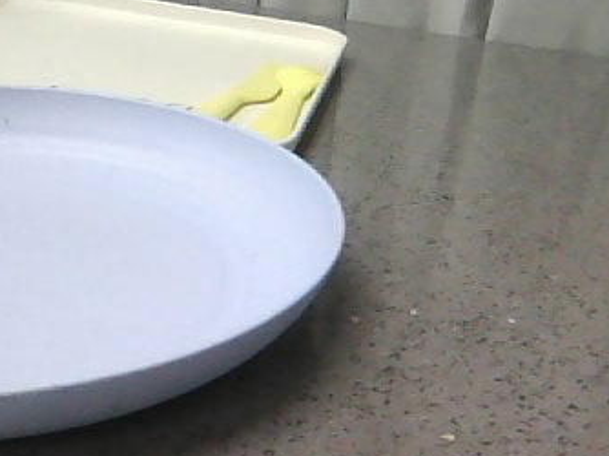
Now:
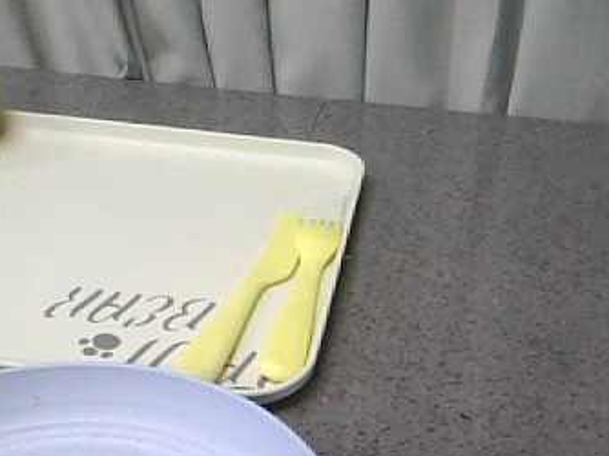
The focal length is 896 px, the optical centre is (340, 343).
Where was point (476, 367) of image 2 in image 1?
[458, 172]
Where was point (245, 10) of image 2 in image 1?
out of view
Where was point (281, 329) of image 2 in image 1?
[262, 125]
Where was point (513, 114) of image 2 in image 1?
[491, 38]
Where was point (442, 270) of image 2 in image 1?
[423, 116]
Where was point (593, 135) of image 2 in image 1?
[568, 59]
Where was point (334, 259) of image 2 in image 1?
[317, 89]
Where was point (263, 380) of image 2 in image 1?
hidden
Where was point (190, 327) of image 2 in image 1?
hidden
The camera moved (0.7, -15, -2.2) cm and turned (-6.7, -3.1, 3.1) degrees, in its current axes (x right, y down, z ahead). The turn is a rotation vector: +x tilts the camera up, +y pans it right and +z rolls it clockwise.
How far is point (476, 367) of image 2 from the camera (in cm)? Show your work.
Same point in image 1: (458, 172)
Lens distortion: small
Without the rotation = (458, 172) rotated by (6.7, 3.1, -3.1) degrees = (499, 51)
Parallax in y = 51 - 367 = -316 px
Pixels from centre = 51 - 343 = -292 px
Depth = (focal length × move down - pixels from centre × move ahead) / parallax = (896 × (-15) - (-292) × (-2.2)) / (-316) = (-13440 - 642.4) / (-316) = -14082.4 / (-316) = 44.6 cm
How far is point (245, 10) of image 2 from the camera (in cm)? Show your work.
Same point in image 1: out of view, so can't triangulate
Depth by eye ≈ 67.6 cm
